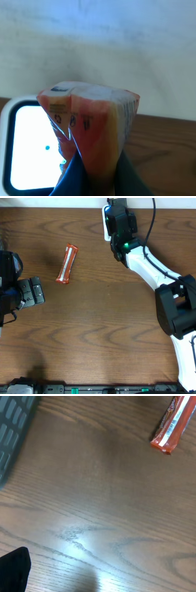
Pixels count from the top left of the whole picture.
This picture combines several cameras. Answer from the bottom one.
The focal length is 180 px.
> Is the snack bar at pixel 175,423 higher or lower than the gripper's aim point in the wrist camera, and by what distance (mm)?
Up by 47 millimetres.
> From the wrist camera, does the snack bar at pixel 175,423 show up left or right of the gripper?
Right.
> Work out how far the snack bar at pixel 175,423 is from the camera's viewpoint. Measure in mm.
326 millimetres.
